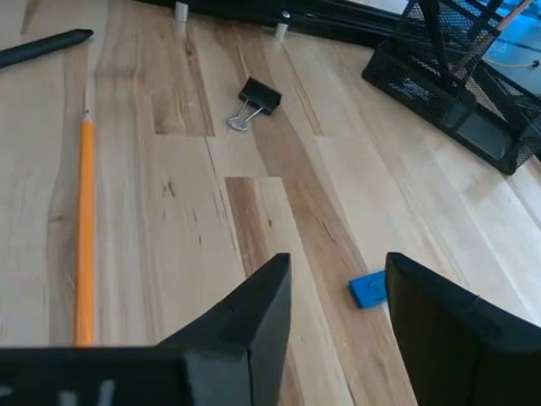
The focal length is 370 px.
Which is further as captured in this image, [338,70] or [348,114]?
[338,70]

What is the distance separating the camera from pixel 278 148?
299mm

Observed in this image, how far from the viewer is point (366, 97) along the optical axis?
385 millimetres

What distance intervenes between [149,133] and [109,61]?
0.08 m

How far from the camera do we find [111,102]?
0.28 m

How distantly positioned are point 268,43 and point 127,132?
19.9cm

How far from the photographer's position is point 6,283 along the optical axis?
188 mm

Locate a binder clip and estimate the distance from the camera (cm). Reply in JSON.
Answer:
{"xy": [257, 100], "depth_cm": 31.5}

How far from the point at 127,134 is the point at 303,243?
0.466 feet

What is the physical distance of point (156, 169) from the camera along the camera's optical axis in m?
0.25

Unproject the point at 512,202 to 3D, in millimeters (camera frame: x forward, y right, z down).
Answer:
(352, 249, -1)

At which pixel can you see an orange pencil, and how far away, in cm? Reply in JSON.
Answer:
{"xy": [85, 226], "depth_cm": 21.3}

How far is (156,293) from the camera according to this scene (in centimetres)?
20.4

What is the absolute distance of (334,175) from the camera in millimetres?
299

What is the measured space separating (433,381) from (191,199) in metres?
0.20

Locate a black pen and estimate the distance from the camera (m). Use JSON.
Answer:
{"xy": [15, 55], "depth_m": 0.268}

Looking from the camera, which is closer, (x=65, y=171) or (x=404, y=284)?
(x=404, y=284)

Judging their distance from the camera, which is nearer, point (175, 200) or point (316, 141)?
point (175, 200)

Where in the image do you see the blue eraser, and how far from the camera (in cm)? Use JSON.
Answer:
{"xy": [367, 289], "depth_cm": 23.5}

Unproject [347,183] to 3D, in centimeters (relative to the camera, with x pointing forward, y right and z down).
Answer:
(29.8, 6.4, -1.6)

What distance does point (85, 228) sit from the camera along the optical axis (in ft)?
0.69
